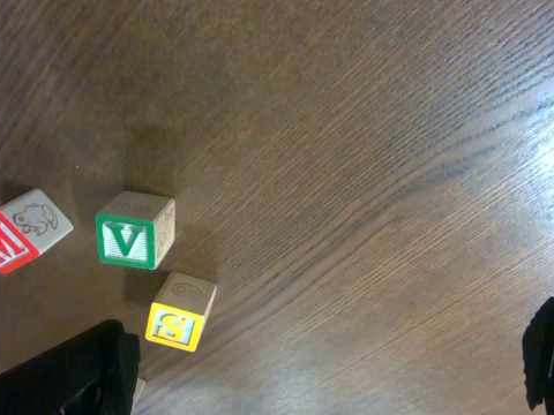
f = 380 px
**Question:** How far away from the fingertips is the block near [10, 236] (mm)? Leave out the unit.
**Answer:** 185

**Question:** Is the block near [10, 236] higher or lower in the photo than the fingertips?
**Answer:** higher

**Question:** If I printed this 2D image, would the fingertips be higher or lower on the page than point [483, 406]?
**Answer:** higher

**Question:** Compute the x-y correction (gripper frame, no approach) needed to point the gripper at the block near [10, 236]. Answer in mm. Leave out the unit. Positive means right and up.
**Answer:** (-157, -23)

